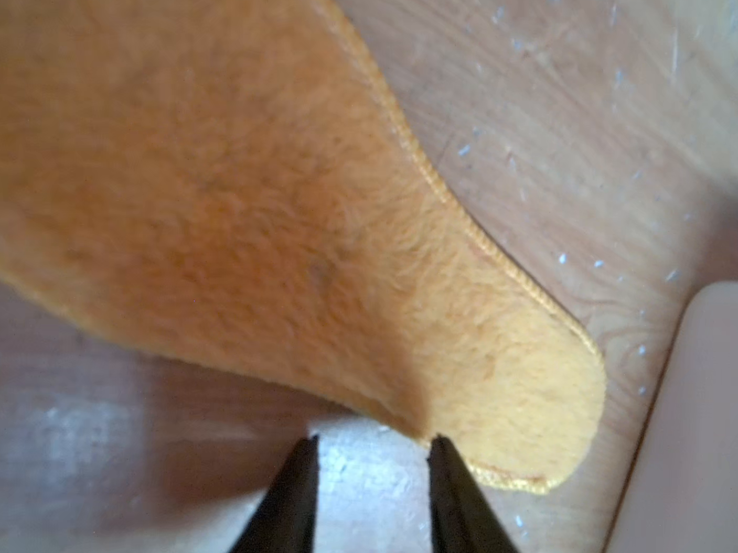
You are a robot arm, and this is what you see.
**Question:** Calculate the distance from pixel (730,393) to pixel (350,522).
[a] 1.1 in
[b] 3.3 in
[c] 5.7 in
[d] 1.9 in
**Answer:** [c] 5.7 in

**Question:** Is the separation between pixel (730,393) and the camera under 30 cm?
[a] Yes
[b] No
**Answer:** [a] Yes

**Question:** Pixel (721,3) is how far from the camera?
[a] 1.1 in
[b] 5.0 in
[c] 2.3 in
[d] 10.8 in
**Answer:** [b] 5.0 in

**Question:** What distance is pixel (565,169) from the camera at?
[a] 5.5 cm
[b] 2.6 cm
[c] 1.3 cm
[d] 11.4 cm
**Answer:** [d] 11.4 cm

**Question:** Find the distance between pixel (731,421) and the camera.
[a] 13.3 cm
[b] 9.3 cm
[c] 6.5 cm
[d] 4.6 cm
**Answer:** [a] 13.3 cm

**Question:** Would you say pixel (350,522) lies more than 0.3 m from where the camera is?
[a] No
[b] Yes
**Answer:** [a] No

